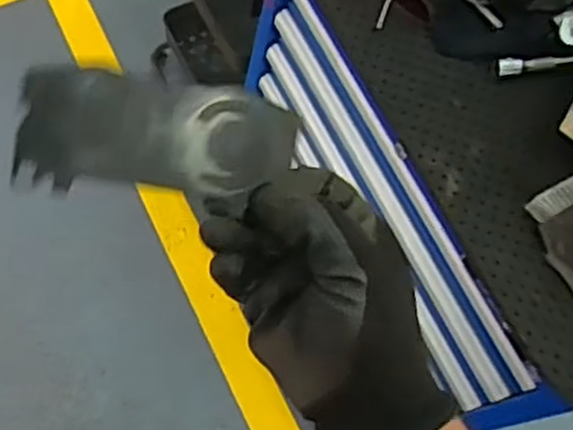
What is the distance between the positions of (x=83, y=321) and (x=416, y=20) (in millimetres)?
1033

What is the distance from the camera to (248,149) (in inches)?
13.64

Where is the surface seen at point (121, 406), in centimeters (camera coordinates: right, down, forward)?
(-37.9, 44.6, 157.7)

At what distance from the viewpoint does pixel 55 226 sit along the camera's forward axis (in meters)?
1.621

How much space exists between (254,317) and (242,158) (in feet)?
0.288

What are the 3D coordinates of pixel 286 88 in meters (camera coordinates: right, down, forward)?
(-0.006, -0.195, 1.150)

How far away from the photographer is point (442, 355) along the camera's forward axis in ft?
3.249

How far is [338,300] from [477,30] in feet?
2.289

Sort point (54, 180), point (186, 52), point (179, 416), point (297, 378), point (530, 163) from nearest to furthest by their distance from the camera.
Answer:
1. point (54, 180)
2. point (297, 378)
3. point (530, 163)
4. point (179, 416)
5. point (186, 52)

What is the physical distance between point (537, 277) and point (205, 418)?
3.170 feet

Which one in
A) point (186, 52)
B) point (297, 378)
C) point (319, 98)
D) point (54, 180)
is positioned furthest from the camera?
point (186, 52)

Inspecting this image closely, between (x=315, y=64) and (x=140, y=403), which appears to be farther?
(x=140, y=403)

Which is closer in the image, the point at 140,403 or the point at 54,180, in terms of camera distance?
the point at 54,180

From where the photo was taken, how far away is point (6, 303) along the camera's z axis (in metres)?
1.579

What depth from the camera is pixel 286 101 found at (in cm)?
118.6

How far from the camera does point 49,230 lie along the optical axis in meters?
1.611

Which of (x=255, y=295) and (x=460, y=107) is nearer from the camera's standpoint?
(x=255, y=295)

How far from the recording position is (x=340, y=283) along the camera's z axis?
0.327 metres

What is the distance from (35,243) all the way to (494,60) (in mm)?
1103

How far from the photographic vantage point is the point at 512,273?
81.0 centimetres

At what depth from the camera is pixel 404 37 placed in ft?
3.003

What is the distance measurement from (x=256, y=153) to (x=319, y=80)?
0.712 metres

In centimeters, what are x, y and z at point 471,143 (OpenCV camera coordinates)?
(20.5, -7.8, 88.1)
